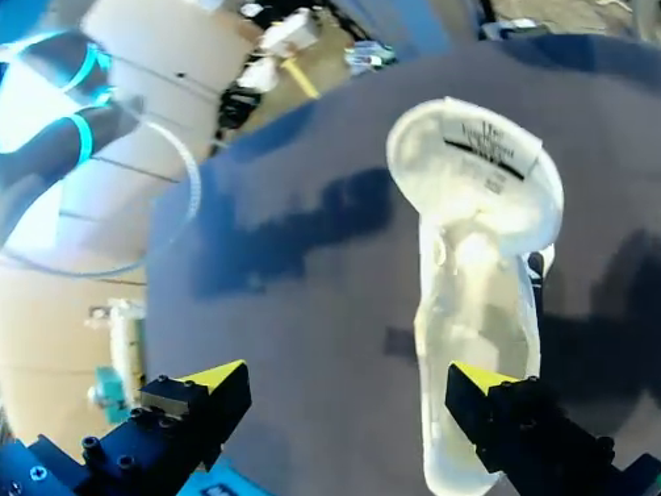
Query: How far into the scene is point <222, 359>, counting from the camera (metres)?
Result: 0.424 m
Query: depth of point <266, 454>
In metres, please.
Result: 0.335 m
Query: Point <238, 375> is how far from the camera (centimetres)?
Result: 9.4 cm
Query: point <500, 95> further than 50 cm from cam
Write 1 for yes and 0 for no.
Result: 0
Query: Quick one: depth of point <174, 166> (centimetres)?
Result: 182.3 cm
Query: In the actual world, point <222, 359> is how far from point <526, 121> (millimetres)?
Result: 541 mm
